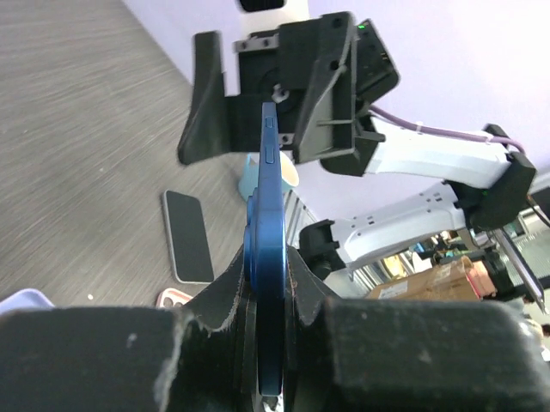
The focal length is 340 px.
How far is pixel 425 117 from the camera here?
729mm

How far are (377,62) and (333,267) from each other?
337mm

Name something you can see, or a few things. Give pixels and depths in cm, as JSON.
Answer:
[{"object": "phone", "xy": [272, 215], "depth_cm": 9.2}]

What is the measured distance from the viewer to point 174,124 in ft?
2.050

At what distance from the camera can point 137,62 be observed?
62.5 cm

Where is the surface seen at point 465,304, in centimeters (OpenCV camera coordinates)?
(2.0, 1.0, 3.5)

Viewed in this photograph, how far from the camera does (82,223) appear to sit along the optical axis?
38.5 cm

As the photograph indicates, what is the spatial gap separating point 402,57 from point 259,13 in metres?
0.507

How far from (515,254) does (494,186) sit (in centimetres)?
62.0

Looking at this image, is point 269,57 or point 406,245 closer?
point 269,57

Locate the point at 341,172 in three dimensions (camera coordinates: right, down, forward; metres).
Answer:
(0.077, -0.041, 0.395)

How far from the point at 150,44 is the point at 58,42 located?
0.233 metres

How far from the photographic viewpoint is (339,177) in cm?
85.3

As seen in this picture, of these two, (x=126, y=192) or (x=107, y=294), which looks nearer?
(x=107, y=294)

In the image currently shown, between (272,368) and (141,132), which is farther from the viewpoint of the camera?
(141,132)

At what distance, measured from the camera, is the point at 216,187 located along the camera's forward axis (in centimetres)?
63.3

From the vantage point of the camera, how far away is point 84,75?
499 mm

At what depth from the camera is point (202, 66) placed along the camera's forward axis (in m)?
0.269
